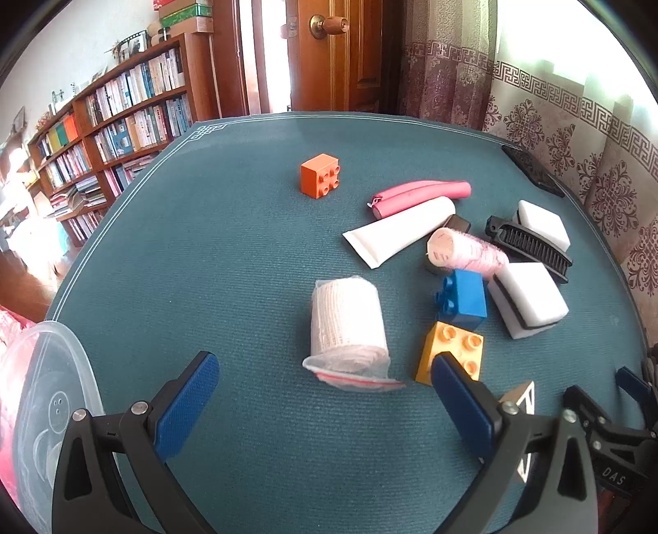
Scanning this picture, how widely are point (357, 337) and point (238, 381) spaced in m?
0.073

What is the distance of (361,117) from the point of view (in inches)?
15.95

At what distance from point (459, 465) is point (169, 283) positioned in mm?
229

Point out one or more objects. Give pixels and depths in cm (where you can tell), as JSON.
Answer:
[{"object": "clear round plastic container", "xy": [37, 411]}, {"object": "blue toy brick", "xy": [463, 298], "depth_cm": 12.4}, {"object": "clear bag", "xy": [350, 333]}, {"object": "pink hair roller", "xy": [465, 251], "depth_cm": 13.4}, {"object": "orange toy brick", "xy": [320, 175], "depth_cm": 20.7}, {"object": "yellow toy brick", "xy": [455, 350]}]

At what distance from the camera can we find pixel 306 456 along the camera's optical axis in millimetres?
103

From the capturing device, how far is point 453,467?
94mm

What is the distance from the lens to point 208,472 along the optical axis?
9.4cm

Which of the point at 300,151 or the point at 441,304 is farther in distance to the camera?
the point at 300,151

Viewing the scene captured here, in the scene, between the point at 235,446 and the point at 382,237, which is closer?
the point at 235,446

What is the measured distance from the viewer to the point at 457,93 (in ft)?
1.416

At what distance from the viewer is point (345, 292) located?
120 millimetres

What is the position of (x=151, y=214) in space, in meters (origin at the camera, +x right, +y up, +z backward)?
(-0.195, 0.075, -0.230)

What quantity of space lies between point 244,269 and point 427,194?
0.537ft

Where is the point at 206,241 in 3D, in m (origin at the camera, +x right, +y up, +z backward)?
(-0.100, 0.034, -0.197)

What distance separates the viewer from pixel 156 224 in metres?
0.218

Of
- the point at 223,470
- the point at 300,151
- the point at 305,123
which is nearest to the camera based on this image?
the point at 223,470

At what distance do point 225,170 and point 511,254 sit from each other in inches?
12.94

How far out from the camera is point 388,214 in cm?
19.6
